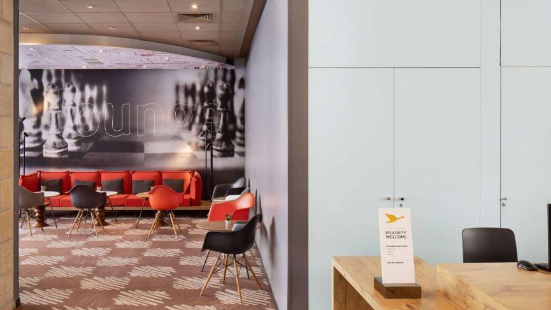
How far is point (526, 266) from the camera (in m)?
2.910
